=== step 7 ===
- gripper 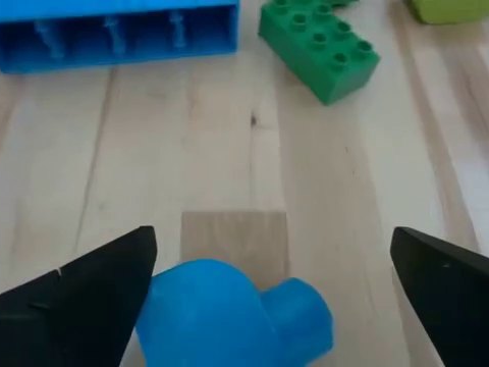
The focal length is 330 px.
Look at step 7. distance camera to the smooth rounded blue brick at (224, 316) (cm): 10
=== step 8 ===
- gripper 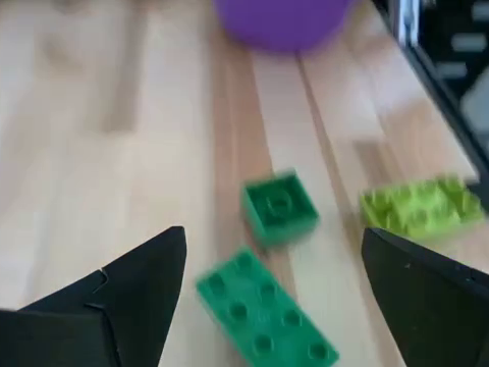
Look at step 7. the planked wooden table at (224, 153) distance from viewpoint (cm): 16
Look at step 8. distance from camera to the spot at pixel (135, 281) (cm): 7
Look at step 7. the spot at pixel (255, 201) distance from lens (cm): 15
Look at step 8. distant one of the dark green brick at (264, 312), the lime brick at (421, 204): lime brick
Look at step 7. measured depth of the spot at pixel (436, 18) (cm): 21
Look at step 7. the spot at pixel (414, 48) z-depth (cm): 21
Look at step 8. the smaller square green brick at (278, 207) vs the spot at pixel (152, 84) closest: smaller square green brick at (278, 207)
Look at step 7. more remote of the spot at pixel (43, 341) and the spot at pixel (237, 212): spot at pixel (237, 212)
